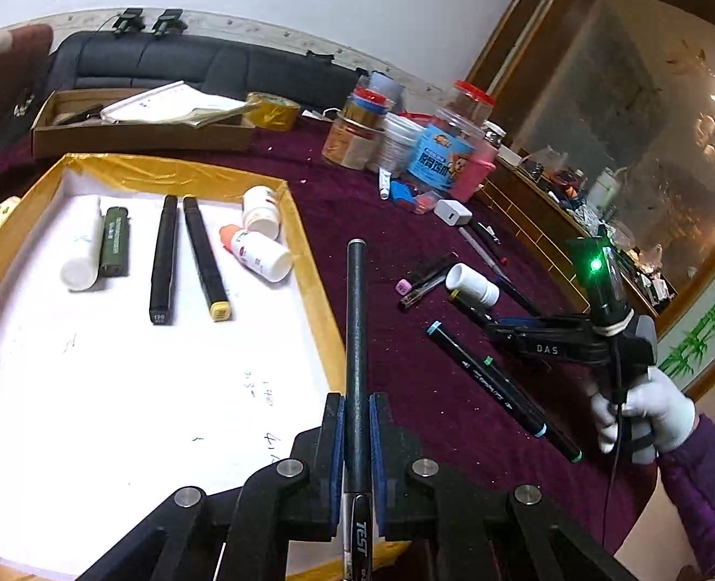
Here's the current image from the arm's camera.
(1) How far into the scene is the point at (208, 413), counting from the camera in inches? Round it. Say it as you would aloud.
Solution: six inches
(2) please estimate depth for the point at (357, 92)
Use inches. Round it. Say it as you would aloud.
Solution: eighteen inches
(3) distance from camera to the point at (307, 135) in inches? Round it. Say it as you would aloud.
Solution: twenty-four inches
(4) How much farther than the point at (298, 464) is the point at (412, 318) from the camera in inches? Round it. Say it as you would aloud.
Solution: nine inches
